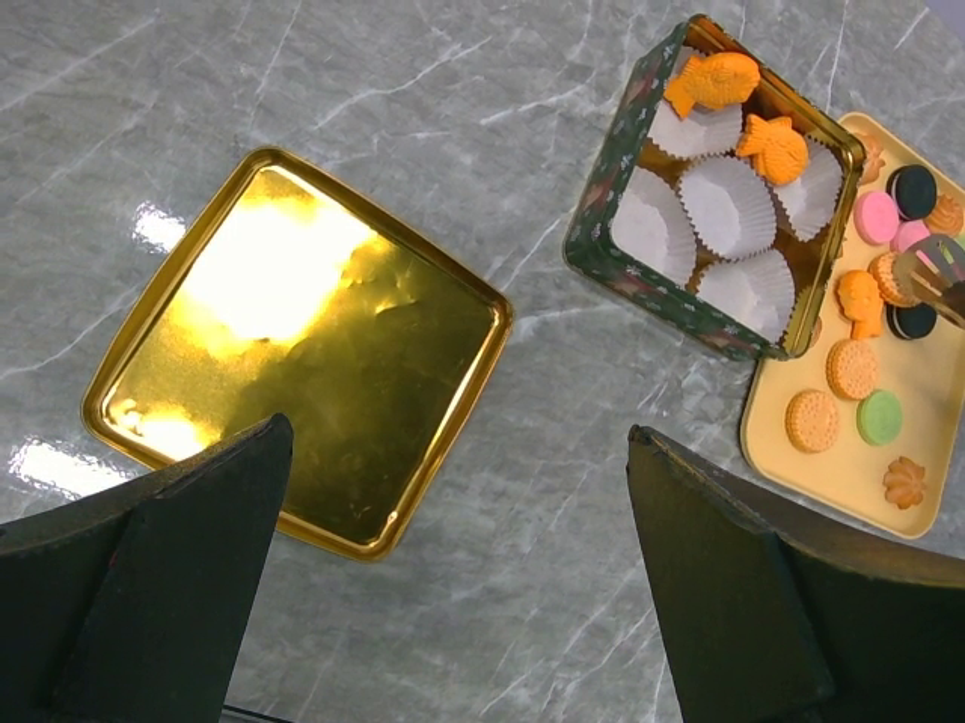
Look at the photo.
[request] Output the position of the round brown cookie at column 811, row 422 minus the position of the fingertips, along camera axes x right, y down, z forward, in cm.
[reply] (25.7, 2.5, 29.3)
